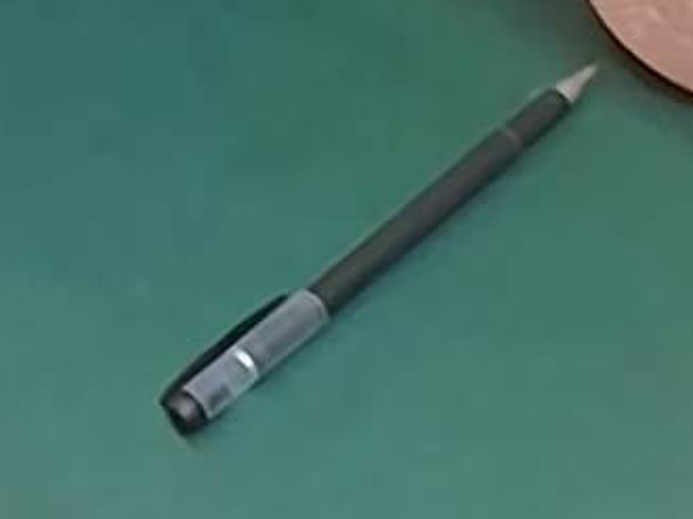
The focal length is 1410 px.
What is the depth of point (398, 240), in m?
0.34
